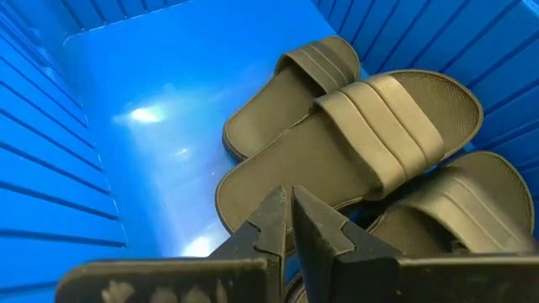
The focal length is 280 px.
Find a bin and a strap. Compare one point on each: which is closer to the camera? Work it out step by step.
Bin: pixel (130, 72), depth ≈ 38.2 cm
Strap: pixel (388, 130), depth ≈ 23.5 cm
Depths: 23.5 < 38.2
Answer: strap
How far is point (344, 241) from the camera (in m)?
0.064
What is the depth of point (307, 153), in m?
0.273
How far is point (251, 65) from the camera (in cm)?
40.7
